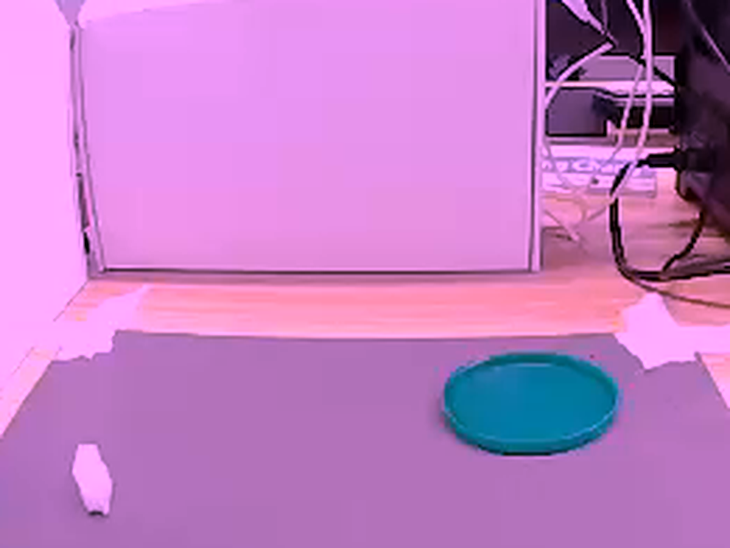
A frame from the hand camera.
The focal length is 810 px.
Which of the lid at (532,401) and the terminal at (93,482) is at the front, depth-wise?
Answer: terminal
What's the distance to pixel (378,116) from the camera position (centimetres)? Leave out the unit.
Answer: 50.4
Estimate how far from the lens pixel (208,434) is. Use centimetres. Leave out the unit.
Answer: 37.6
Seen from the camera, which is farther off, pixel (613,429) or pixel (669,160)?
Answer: pixel (669,160)
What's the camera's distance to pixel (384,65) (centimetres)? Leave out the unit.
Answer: 48.9
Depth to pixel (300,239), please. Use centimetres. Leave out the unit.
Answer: 54.9
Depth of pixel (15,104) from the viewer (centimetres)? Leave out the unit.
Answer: 43.4
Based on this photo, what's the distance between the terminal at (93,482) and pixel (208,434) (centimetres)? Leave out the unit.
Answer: 8.4
